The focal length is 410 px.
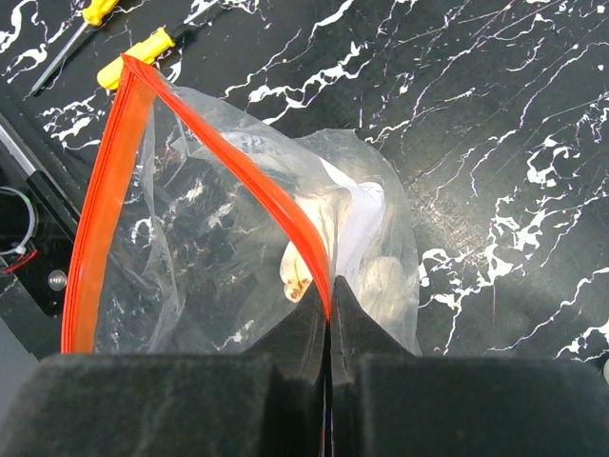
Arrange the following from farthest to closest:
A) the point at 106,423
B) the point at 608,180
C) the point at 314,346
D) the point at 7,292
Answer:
the point at 7,292 → the point at 608,180 → the point at 314,346 → the point at 106,423

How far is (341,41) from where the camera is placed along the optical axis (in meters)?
0.371

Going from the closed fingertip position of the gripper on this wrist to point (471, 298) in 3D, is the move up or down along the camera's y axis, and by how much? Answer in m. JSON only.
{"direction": "down", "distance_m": 0.039}

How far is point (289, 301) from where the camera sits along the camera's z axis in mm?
377

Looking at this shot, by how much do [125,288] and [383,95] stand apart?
29.7 cm

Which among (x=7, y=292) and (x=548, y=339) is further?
(x=7, y=292)

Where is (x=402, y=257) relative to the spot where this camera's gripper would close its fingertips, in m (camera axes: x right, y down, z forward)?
(0.074, 0.004, 0.195)

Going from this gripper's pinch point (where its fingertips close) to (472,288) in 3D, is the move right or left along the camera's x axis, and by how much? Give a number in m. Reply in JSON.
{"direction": "right", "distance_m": 0.134}

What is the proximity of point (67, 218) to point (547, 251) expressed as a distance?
448 millimetres

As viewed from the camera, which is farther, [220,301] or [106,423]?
[220,301]

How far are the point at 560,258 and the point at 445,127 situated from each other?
14.7cm

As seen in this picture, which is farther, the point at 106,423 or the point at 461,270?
the point at 461,270

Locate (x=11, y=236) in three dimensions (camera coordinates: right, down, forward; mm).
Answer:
(-267, 8, 394)

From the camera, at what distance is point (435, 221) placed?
349 millimetres

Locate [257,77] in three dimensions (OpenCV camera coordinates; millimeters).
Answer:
(-43, -139, 386)

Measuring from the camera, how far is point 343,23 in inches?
14.59

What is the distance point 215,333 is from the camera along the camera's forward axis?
0.386 m

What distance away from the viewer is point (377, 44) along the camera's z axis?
36.4 centimetres

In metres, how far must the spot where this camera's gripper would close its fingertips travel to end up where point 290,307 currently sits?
0.234

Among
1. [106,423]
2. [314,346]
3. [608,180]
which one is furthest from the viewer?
[608,180]

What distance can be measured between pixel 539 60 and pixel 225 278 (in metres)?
0.334

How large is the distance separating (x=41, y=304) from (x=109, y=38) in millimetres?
270

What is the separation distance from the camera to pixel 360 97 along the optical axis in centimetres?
36.6

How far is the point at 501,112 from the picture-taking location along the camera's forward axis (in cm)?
34.0

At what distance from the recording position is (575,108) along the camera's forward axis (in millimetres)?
328

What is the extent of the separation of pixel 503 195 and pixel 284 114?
0.206 metres

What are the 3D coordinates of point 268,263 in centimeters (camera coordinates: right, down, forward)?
(-3.1, 3.1, 37.6)
